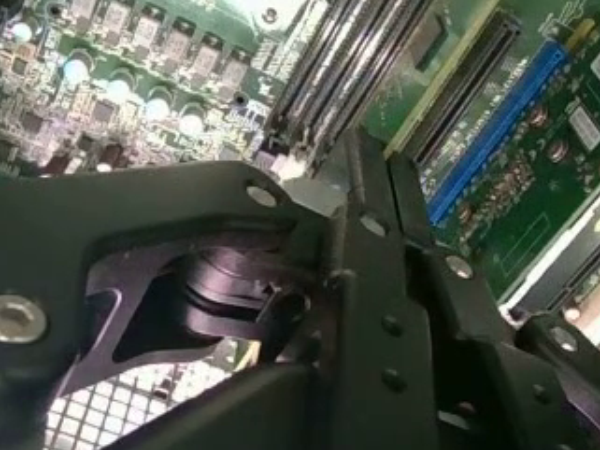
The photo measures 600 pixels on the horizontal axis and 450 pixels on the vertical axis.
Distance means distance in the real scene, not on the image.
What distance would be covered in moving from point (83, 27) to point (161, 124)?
0.137 ft

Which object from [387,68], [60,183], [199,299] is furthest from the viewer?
[387,68]

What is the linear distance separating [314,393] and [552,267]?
138mm

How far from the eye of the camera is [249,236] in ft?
0.388

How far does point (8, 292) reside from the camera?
0.255 feet

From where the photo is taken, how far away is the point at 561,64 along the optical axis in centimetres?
23.0

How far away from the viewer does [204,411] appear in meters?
0.080

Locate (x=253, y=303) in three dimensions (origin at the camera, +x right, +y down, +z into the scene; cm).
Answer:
(-0.8, 1.3, 12.4)

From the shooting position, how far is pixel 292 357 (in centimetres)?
10.2

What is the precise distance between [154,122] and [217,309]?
0.154m

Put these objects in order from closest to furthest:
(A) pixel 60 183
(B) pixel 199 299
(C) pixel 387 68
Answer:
(A) pixel 60 183, (B) pixel 199 299, (C) pixel 387 68

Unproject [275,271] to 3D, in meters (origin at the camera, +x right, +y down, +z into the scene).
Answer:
(-0.004, 0.008, 0.121)

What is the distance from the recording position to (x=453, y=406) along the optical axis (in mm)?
104

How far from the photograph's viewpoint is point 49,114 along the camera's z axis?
10.28 inches

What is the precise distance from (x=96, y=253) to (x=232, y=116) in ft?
0.571

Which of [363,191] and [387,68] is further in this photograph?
[387,68]

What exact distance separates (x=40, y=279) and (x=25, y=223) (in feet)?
0.033

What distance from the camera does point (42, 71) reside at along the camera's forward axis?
25.2 centimetres

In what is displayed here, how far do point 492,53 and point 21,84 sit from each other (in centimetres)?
15.8

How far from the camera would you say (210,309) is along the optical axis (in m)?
0.120

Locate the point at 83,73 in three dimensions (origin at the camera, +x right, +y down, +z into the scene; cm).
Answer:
(-7.3, -5.1, 24.9)

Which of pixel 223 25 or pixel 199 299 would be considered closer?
pixel 199 299
